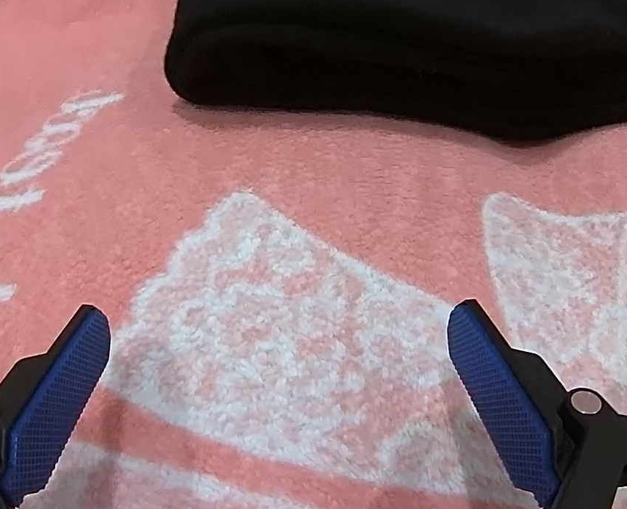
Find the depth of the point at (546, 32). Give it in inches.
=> 6.6
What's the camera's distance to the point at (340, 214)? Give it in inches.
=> 6.5
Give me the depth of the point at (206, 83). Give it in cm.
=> 18.6
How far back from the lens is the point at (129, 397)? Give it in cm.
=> 11.9
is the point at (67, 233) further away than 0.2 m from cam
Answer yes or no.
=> no
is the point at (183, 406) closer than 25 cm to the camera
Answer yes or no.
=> yes
